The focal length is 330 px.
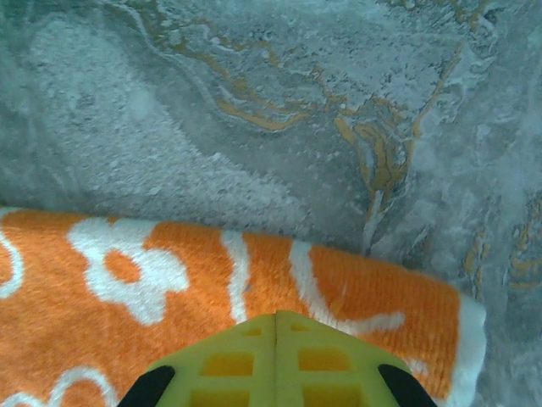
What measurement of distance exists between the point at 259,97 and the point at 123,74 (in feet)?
0.197

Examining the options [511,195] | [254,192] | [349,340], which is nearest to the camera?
[349,340]

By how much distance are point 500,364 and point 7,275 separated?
0.192 meters

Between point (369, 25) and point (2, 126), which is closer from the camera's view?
point (369, 25)

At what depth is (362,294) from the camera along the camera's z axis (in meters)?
0.093

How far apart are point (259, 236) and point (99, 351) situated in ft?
0.284

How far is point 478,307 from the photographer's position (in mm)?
88

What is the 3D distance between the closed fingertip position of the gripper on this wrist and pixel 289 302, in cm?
1.0

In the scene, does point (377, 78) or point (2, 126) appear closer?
point (377, 78)

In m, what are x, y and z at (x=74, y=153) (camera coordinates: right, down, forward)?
(-0.086, -0.022, 0.142)

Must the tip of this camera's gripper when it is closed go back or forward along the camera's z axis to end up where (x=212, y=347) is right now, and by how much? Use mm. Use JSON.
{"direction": "back", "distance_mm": 21}

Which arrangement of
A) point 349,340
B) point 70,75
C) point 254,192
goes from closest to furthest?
1. point 349,340
2. point 254,192
3. point 70,75

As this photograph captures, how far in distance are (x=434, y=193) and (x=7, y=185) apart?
0.184 metres

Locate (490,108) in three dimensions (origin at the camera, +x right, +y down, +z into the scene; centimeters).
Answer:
(6.4, -2.8, 9.5)

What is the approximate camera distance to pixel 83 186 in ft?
0.466

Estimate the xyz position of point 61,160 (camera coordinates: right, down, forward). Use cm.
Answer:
(-9.3, -1.9, 14.5)

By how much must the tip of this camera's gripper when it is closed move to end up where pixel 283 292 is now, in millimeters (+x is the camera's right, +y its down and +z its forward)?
(2, -8, 8)

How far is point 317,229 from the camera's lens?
113 mm

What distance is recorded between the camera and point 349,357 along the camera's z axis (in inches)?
2.65

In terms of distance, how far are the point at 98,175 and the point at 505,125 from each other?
0.148m

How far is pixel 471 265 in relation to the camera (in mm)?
99

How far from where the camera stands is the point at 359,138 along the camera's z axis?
0.107 metres

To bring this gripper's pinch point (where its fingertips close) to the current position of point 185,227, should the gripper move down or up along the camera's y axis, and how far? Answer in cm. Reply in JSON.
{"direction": "up", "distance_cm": 2.7}

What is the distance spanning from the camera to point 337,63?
0.353 ft

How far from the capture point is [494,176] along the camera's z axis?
0.315ft

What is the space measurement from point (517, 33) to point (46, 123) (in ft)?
0.586
